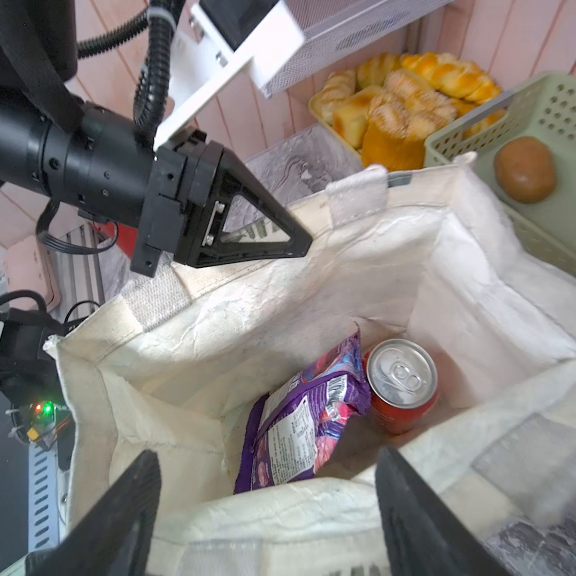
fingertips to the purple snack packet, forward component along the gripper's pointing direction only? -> Close to 13.8 cm.
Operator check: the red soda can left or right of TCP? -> My answer: right.
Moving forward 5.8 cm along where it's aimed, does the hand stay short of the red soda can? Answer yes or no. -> yes
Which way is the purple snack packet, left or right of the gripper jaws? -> For the purple snack packet, it's right.
